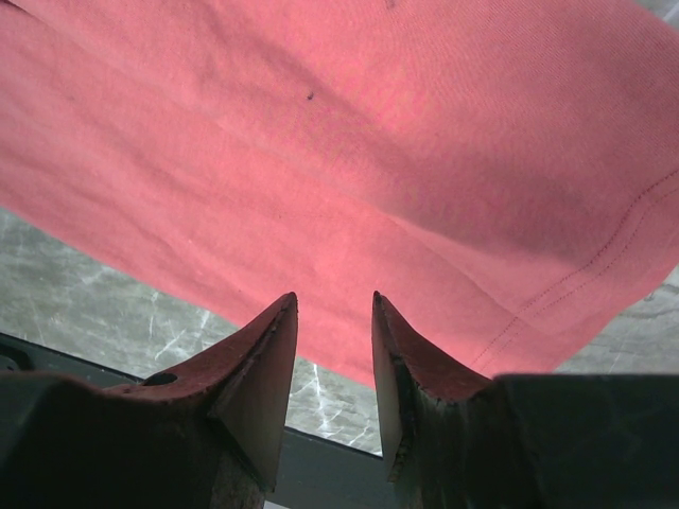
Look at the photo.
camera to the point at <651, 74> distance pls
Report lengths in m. 0.149 m
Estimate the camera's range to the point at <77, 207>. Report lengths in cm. 24.8 cm
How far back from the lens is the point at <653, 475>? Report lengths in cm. 2.9 cm
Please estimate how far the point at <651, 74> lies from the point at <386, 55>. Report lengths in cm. 9.7 cm
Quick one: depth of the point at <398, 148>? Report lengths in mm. 185 mm
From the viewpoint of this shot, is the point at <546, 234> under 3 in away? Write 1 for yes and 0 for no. 0
